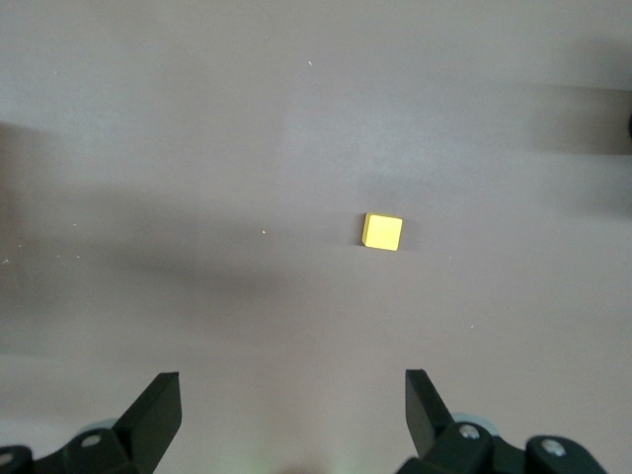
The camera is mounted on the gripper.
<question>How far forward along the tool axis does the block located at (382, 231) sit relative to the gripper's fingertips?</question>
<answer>~42.4 centimetres.</answer>
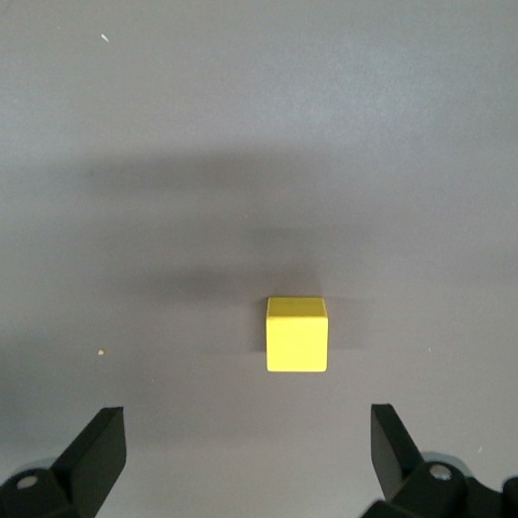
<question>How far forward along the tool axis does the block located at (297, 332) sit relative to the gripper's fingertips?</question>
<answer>~17.4 centimetres.</answer>
